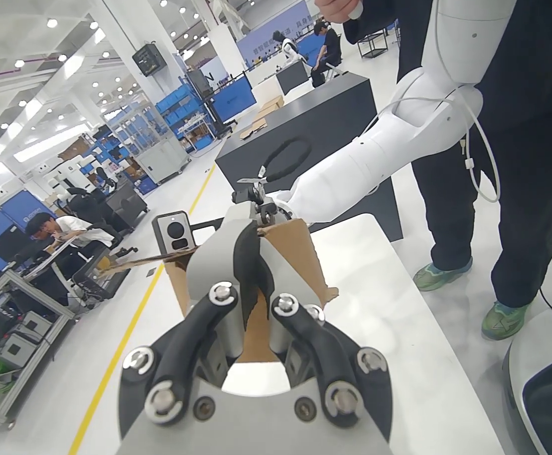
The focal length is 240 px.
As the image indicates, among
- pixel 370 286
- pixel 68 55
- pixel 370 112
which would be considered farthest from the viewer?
pixel 68 55

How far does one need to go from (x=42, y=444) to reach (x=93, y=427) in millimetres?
583

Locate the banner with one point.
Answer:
[271, 31]

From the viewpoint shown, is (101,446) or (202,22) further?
(202,22)

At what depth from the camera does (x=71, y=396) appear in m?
1.573

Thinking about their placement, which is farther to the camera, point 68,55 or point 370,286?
point 68,55

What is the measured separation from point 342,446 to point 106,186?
4931 mm

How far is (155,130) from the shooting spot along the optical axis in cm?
488.9

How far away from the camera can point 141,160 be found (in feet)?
15.948

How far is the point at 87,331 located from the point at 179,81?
4944 millimetres

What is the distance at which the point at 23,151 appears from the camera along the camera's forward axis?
16.395 feet

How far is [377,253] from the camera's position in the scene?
58.9 centimetres

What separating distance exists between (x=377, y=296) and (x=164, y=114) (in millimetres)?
5725

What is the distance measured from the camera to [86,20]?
172.81 inches

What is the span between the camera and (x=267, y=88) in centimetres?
232.0

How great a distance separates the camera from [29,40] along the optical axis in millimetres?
3988

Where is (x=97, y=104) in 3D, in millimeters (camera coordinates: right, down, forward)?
(-4472, -3106, 5621)

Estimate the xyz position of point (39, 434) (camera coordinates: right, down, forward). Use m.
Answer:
(-1.802, 1.574, 1.413)
